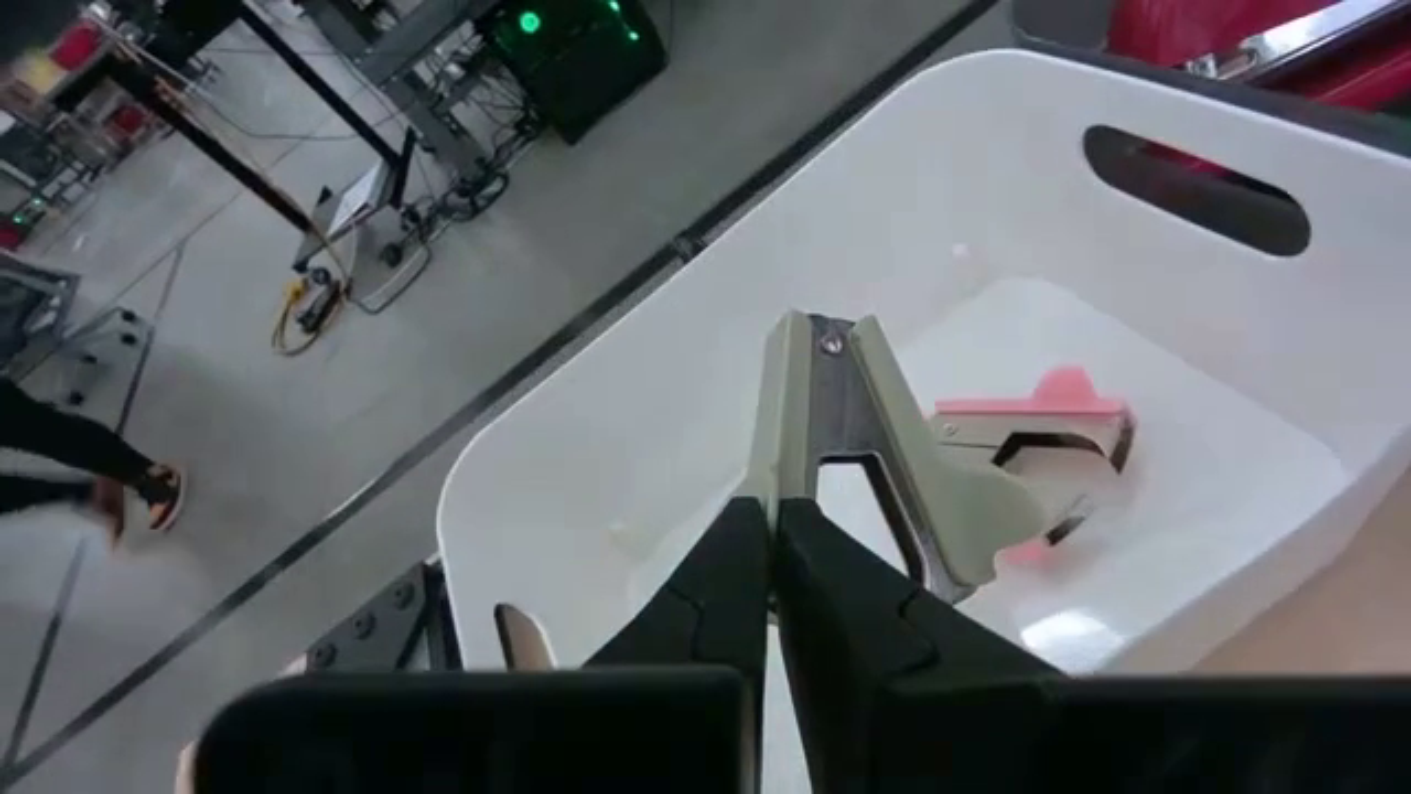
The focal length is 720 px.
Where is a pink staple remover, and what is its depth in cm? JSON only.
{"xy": [1065, 417], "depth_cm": 17.6}
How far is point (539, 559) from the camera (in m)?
0.200
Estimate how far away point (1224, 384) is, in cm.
18.6
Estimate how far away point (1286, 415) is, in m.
0.173
